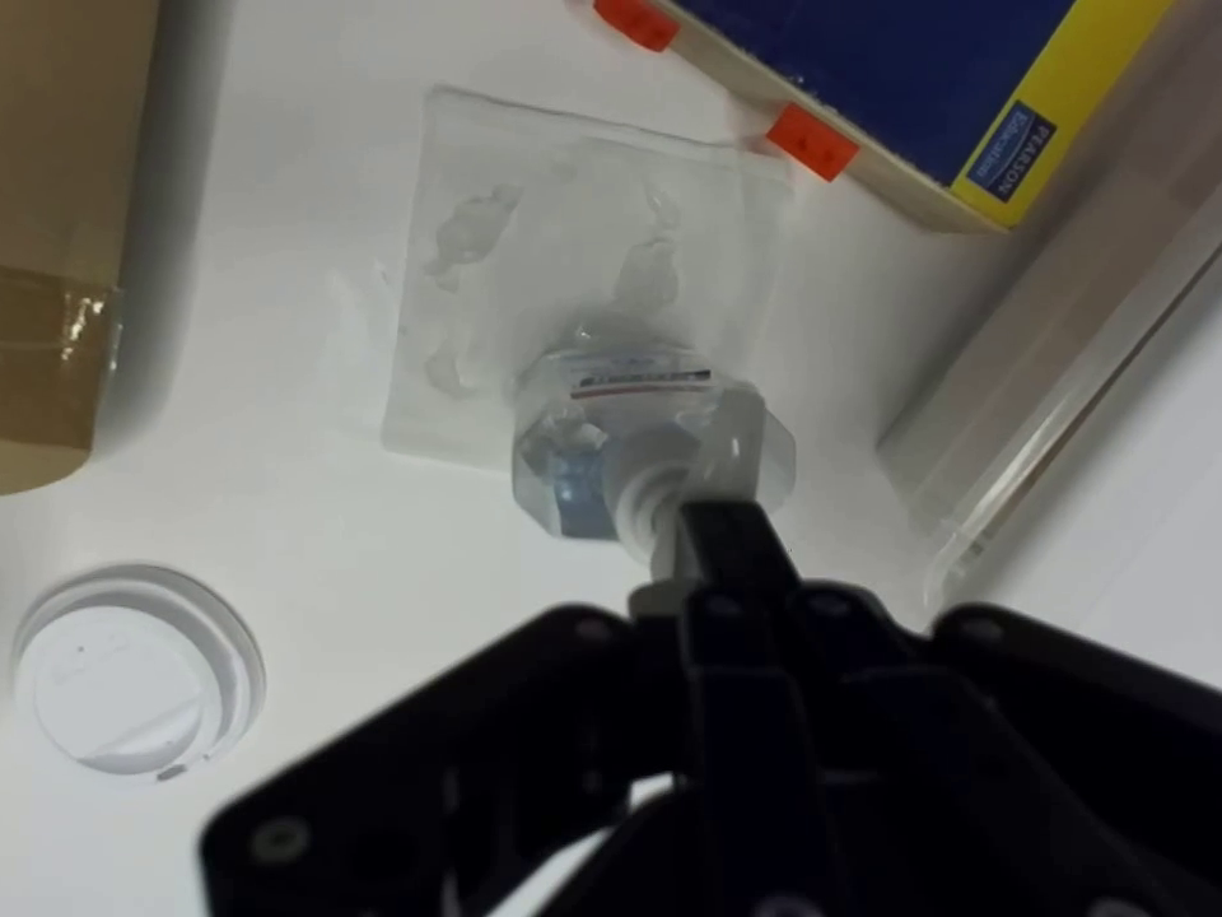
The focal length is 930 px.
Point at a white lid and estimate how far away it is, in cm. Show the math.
Position in the image: (141, 664)
Opposite edges: (36, 609), (239, 736)
Span in the image = sqrt((239 - 36)^2 + (736 - 609)^2) = 239 px
Real span: about 8.7 cm
Distance from the camera = focal length * real span / span in the image = 930 * 8.7 / 239 = 33.9 cm
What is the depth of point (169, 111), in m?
0.30
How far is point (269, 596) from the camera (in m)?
0.35
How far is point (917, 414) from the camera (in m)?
0.32
